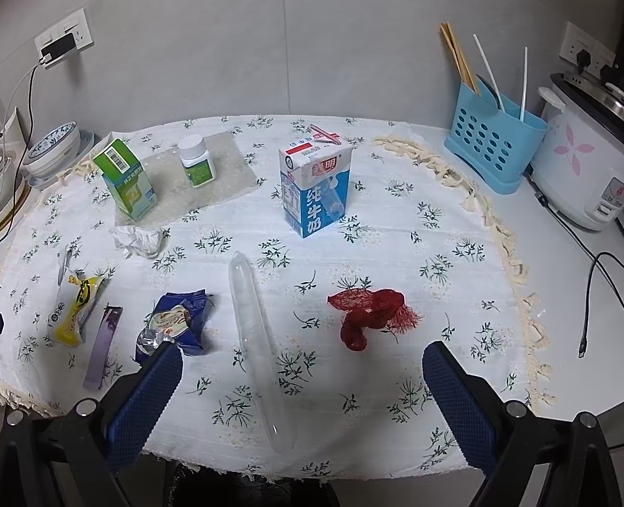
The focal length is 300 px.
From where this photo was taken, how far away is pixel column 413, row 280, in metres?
0.315 m
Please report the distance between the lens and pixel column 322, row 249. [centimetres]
34.1 cm
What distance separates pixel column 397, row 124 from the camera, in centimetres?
51.6 cm
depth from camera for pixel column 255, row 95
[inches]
19.5 in
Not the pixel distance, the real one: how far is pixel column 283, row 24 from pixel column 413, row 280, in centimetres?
44.3 cm
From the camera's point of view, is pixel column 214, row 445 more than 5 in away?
Yes
